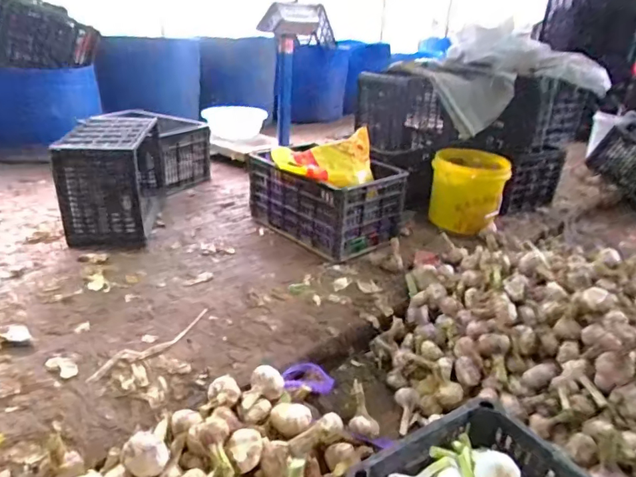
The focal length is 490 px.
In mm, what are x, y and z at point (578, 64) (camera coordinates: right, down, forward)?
(919, -616, 1772)

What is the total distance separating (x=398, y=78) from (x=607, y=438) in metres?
1.453

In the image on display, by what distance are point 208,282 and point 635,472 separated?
0.979 meters

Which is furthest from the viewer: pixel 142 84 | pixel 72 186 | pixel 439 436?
pixel 142 84

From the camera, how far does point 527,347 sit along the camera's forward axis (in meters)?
1.109

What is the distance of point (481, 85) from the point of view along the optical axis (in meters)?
1.735

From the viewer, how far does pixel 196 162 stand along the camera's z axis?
2.003 meters

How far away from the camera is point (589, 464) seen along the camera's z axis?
0.897 meters

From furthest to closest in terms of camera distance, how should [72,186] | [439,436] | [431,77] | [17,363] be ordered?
1. [431,77]
2. [72,186]
3. [17,363]
4. [439,436]

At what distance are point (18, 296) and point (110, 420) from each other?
51.1 centimetres

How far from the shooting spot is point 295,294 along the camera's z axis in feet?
4.184

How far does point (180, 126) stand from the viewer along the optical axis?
6.893 feet

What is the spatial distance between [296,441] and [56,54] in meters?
2.186

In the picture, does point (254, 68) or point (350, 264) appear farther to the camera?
point (254, 68)

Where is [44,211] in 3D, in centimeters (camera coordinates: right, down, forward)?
(-93.3, -9.2, 164.0)

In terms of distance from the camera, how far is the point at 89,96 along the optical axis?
2.323 m

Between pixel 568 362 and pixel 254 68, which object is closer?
pixel 568 362

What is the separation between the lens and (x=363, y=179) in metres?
1.537

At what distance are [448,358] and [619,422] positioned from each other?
333mm

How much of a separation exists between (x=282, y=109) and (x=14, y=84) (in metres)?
1.162

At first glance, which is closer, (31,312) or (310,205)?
(31,312)

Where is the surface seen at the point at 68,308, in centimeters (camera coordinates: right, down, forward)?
(-59.5, 16.5, 114.4)

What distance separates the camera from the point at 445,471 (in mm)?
701
